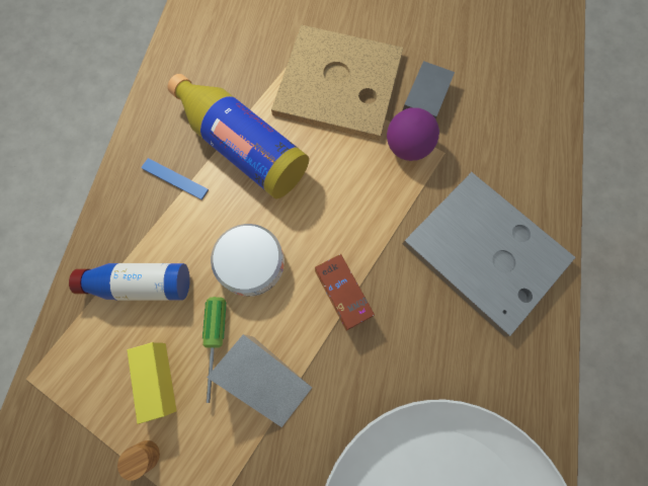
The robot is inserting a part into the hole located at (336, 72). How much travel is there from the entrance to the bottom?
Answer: 7 millimeters.
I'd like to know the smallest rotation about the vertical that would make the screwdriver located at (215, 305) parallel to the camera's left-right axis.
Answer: 90 degrees.
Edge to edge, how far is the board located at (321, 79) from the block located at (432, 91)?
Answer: 20 millimeters.
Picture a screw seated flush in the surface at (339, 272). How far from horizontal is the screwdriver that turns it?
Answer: 90 degrees.
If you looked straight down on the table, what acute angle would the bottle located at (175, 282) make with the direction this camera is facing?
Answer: 88 degrees.
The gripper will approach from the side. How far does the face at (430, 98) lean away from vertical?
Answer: 90 degrees.
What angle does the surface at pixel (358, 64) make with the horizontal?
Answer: 0 degrees.
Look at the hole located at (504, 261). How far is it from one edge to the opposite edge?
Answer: 29 millimeters.
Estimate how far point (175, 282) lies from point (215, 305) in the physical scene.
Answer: 51 millimeters.
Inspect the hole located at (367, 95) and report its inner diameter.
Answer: 26 millimeters.
